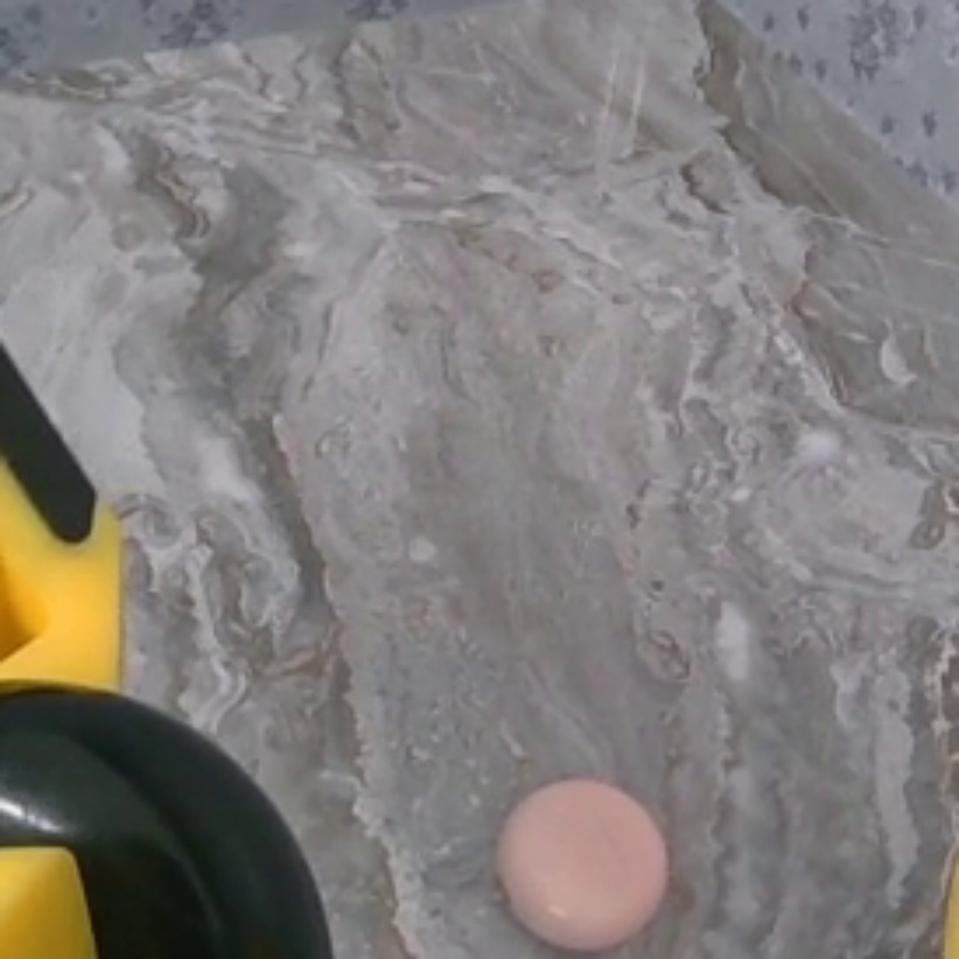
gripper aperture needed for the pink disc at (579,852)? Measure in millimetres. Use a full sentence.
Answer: The pink disc at (579,852) measures 48mm across.
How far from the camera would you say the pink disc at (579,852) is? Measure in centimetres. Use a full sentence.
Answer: From the lens, the pink disc at (579,852) is about 39.3cm away.
